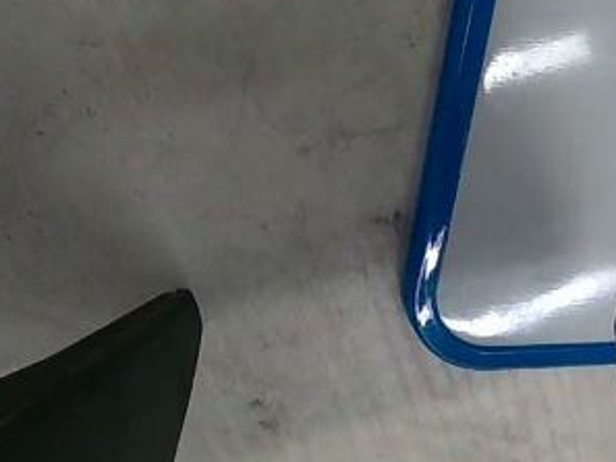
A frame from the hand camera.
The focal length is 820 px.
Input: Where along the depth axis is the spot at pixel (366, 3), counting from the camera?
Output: 13.3 centimeters
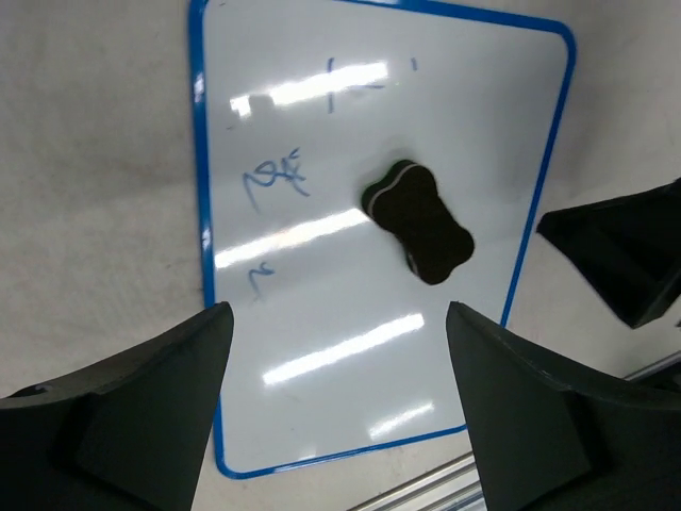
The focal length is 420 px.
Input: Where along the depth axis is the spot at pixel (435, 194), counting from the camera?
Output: 22.9 centimeters
